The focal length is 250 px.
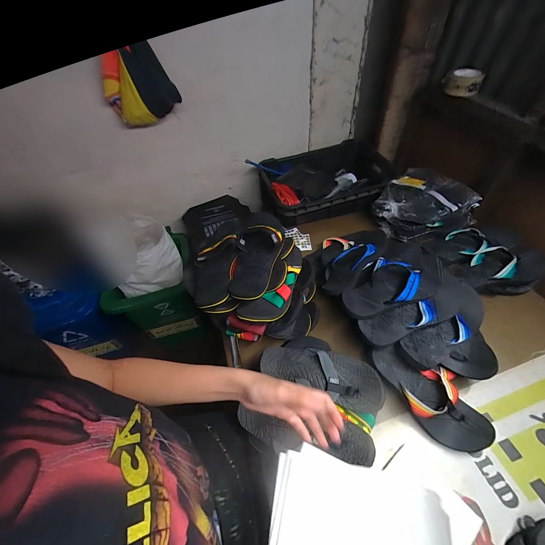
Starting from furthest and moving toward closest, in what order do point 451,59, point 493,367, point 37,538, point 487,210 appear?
1. point 451,59
2. point 487,210
3. point 493,367
4. point 37,538

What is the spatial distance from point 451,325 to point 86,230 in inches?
54.55

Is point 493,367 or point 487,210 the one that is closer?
point 493,367

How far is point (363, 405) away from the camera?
1.615ft

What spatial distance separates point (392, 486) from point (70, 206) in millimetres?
1460

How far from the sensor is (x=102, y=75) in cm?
79.8

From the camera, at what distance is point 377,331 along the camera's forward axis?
570 millimetres

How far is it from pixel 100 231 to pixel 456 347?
1.357m

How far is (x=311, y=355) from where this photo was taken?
567 mm

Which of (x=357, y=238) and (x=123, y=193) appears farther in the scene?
(x=123, y=193)

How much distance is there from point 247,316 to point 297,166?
925mm

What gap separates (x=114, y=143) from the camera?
1.025 m

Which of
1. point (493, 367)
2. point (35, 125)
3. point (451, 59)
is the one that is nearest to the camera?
point (493, 367)

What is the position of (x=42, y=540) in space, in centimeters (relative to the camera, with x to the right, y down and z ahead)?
(-12.2, 14.3, 13.4)

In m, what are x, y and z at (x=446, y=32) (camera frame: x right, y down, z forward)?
(0.600, -0.827, 0.870)

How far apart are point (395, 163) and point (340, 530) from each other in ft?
4.421

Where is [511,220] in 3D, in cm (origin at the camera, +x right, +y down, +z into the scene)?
(71.3, -15.4, 75.3)

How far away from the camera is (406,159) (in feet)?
3.856

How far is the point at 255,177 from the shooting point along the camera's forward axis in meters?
1.209

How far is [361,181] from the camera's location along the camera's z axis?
110.1cm

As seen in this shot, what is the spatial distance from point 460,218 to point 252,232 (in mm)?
723

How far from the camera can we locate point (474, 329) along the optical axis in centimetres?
58.9
